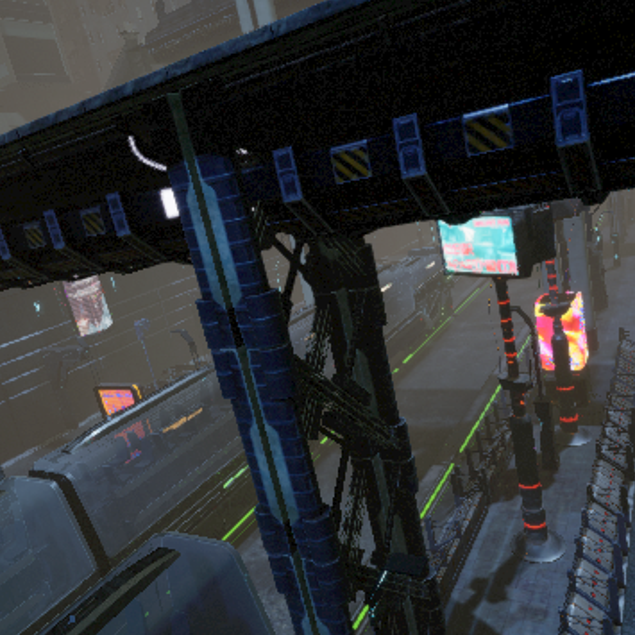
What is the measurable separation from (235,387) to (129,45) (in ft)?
121

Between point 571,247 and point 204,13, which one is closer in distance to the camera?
point 571,247

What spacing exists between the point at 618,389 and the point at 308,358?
1758cm

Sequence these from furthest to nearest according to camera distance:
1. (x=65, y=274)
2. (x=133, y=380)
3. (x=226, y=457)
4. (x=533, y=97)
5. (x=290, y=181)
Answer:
(x=133, y=380) > (x=226, y=457) > (x=65, y=274) > (x=290, y=181) > (x=533, y=97)

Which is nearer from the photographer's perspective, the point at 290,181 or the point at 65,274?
the point at 290,181

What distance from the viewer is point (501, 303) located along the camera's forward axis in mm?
13825

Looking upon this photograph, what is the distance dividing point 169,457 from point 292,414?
12166 mm

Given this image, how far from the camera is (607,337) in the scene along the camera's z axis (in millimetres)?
29102

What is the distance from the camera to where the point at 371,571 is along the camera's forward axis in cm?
837

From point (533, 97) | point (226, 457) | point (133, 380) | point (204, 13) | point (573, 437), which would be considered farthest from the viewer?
point (133, 380)

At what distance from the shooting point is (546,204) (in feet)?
40.5

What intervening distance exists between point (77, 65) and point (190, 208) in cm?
7423

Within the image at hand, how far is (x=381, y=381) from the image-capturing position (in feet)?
30.4

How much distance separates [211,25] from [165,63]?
742 cm

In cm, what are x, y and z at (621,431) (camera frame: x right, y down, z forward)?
(992, 374, 1832)

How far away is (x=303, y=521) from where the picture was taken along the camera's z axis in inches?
290

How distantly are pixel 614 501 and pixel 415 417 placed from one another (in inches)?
478

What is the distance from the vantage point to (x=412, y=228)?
79.0 meters

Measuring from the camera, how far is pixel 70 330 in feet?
113

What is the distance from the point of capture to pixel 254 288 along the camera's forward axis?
21.8 feet

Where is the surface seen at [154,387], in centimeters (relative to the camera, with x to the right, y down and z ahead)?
(-993, 430, 3529)

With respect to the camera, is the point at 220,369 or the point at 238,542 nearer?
the point at 220,369

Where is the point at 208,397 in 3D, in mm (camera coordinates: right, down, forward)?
(-4105, 3060, 21735)
